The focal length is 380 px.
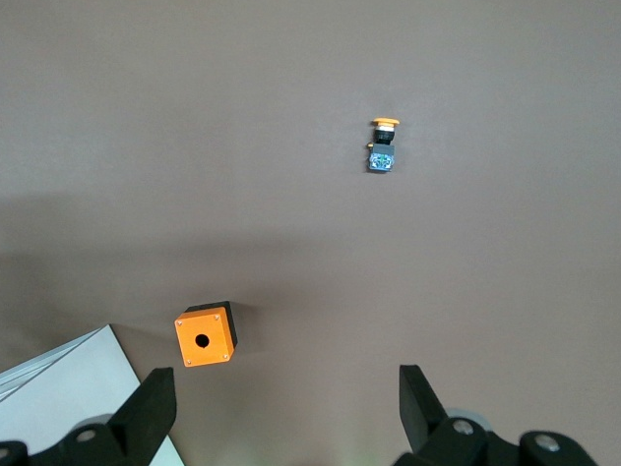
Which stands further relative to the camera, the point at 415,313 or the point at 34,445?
the point at 415,313

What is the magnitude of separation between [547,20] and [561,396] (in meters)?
0.61

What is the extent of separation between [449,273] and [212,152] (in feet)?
1.40

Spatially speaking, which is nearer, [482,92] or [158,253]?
[482,92]

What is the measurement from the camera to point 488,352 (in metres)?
0.64

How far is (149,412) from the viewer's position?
125 mm

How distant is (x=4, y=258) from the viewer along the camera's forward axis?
25.03 inches

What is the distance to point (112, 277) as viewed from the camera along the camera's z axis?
0.64 metres

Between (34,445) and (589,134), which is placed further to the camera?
(589,134)

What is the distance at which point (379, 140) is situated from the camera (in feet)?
1.87

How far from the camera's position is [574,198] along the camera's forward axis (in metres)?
0.59

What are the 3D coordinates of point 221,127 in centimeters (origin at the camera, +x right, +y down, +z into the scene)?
(-13.8, -16.5, 59.3)

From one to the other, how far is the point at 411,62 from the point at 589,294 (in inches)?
18.62

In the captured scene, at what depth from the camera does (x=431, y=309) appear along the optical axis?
629 mm

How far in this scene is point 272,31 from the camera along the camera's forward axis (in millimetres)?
569

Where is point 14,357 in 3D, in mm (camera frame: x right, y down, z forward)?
(-519, 218, 663)

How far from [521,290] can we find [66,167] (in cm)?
76.6

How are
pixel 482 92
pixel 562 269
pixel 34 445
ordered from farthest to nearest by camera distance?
pixel 562 269
pixel 482 92
pixel 34 445

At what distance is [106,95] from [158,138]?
102 millimetres

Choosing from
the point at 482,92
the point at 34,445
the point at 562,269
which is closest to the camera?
the point at 34,445

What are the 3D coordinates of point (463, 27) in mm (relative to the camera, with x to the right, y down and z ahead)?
(226, -306, 559)

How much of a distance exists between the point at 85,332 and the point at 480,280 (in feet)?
2.21

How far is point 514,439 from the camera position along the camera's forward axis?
0.66 meters
